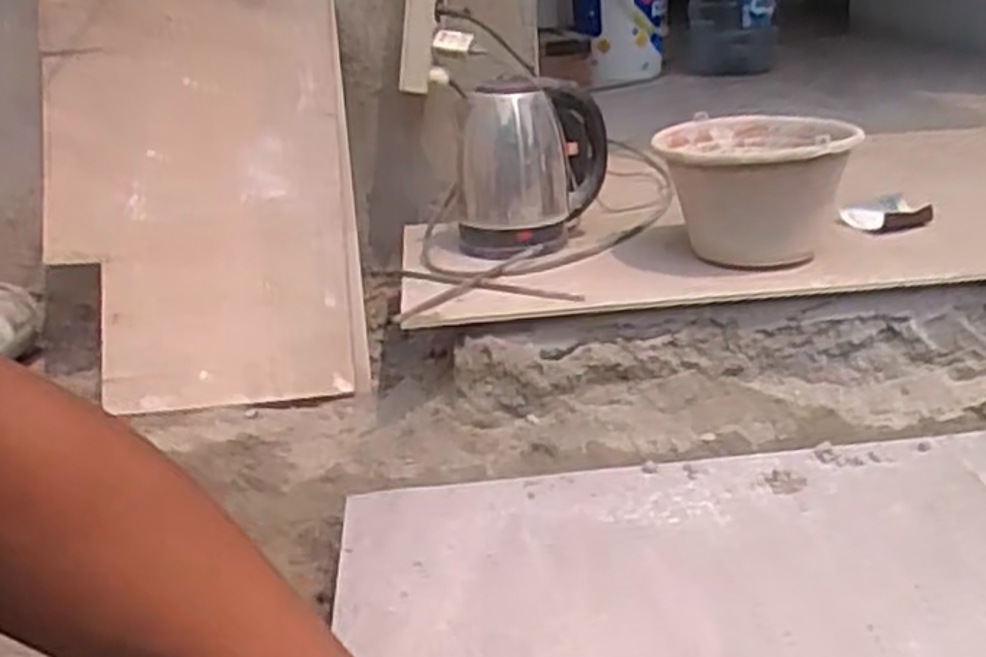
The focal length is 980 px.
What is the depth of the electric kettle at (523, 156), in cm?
132.4
